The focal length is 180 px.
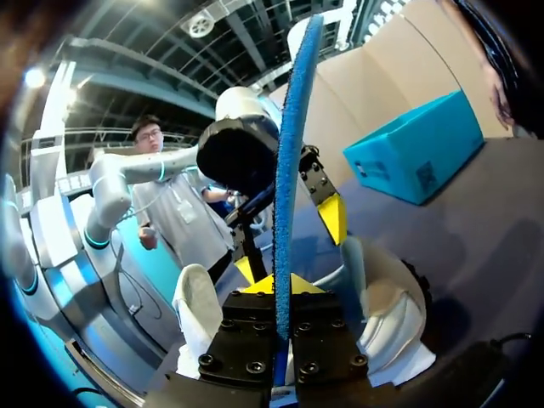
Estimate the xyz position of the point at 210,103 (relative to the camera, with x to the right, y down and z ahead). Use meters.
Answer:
(-2.466, -3.546, 4.880)

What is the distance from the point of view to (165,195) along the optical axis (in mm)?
806

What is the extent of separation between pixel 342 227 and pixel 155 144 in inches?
41.00

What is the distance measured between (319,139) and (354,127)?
435 millimetres

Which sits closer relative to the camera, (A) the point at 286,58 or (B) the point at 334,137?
(B) the point at 334,137

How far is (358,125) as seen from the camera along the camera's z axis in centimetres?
169.7

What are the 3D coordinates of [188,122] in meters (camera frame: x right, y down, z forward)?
(-3.250, -2.930, 4.947)

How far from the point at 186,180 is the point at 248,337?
1032mm

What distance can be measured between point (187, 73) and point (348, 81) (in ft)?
13.869

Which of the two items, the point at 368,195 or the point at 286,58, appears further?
the point at 286,58

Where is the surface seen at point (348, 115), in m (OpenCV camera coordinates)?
(0.713, -1.032, 1.685)

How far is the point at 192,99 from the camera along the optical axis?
4.132 m

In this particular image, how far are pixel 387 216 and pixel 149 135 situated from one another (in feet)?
3.654

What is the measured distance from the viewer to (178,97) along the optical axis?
358.1cm

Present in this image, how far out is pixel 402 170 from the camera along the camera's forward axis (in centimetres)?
25.9

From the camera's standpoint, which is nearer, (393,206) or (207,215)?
(393,206)

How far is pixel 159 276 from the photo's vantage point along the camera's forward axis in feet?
6.163

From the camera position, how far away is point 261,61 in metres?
4.089

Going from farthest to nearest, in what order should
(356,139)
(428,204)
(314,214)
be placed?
1. (356,139)
2. (314,214)
3. (428,204)

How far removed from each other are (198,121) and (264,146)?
639.7cm

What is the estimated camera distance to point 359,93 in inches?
62.14

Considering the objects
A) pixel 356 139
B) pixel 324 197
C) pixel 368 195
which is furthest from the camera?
pixel 356 139

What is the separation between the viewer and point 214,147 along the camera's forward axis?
14.8cm
